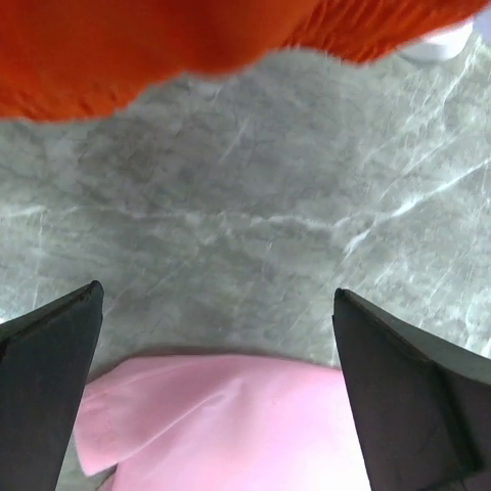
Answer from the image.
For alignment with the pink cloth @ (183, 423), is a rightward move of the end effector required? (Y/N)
N
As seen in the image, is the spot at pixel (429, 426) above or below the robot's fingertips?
below
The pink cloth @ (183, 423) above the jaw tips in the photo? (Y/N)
N
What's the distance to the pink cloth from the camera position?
22.4 centimetres
